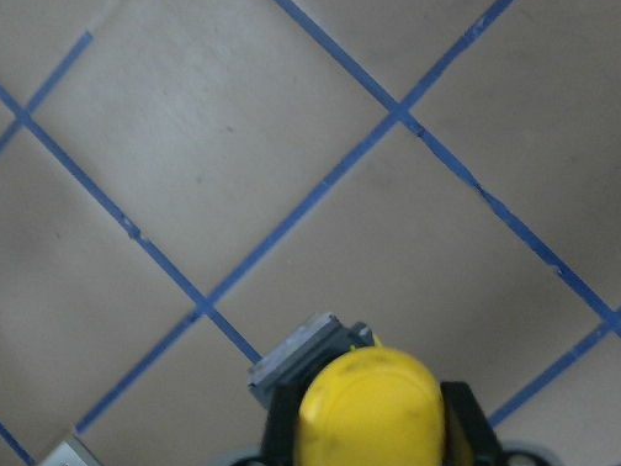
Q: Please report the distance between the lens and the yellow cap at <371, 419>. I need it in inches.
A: roughly 5.7 inches
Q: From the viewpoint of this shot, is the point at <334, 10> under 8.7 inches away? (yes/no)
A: no
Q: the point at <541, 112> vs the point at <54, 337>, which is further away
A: the point at <54, 337>
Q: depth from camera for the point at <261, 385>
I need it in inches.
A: roughly 7.3 inches
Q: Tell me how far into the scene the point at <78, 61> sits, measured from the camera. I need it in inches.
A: roughly 20.3 inches
